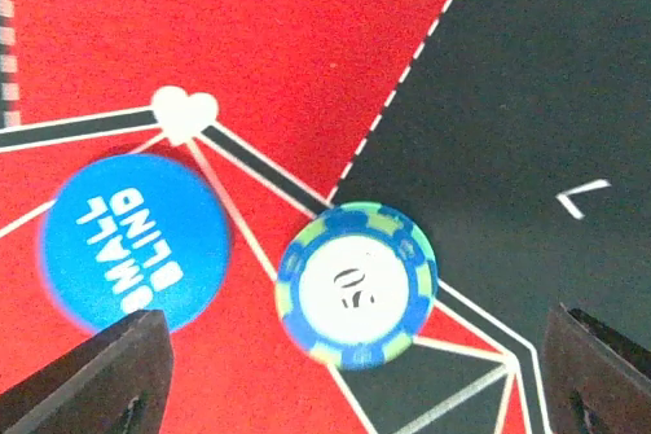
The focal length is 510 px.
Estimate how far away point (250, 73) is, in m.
0.136
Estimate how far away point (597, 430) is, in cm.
7.9
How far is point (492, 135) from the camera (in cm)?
13.7
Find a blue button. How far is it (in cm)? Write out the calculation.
Pixel: (133, 237)
Edge pixels: (40, 244), (229, 240)
Size in the image = sqrt((229 - 40)**2 + (244 - 240)**2) = 189 px
Physical size ~ 4.9 cm
Depth = focal length * physical size / size in the image = 510 * 4.9 / 189 = 13.2 cm
